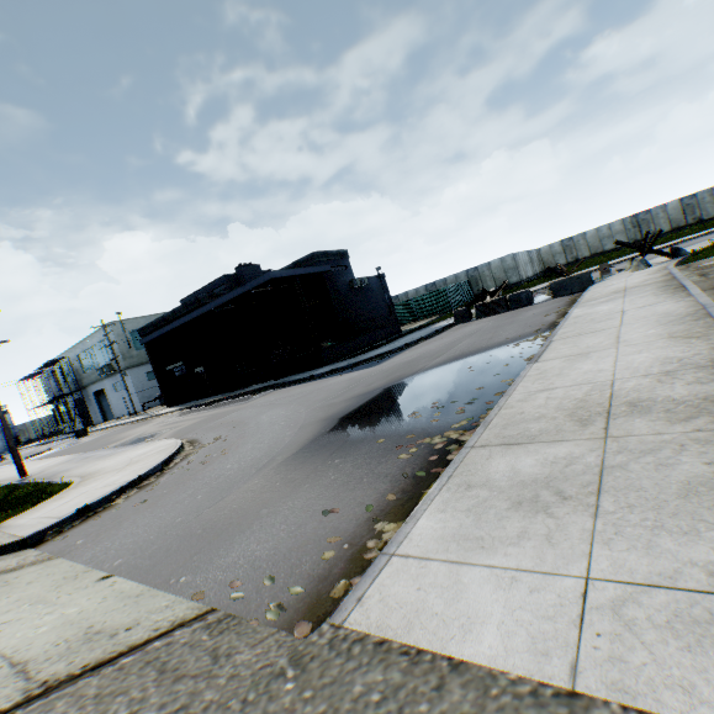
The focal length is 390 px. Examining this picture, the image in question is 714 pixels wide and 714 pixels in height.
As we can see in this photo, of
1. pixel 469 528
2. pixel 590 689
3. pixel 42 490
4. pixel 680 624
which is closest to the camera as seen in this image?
pixel 590 689

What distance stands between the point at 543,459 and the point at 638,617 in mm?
1909

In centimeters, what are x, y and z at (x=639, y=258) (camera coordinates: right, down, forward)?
(1278, -449, 1808)

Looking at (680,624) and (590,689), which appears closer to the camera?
(590,689)

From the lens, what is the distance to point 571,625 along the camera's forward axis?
2.06 m

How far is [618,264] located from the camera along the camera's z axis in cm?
2869

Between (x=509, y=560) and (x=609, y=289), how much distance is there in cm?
1528

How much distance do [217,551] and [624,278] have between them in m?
18.7

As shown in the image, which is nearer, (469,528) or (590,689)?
(590,689)

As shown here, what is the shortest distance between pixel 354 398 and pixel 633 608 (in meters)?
9.16

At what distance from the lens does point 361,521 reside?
422 centimetres

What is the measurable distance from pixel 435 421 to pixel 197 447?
8010 mm

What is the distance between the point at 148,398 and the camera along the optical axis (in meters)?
42.1

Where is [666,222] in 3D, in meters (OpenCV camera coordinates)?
(31.92, -13.91, 41.13)

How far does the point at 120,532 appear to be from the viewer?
6.40 m

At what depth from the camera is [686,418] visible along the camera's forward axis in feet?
12.2

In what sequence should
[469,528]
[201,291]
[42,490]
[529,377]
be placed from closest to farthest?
[469,528]
[529,377]
[42,490]
[201,291]

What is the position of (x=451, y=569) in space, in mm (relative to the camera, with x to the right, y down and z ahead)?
(645, 1449, 2754)

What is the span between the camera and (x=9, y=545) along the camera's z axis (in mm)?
6986

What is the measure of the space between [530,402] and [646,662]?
13.0 ft

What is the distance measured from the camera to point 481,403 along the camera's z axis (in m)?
6.86

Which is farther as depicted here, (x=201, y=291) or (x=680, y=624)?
(x=201, y=291)

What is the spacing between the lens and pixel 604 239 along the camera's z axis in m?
44.3
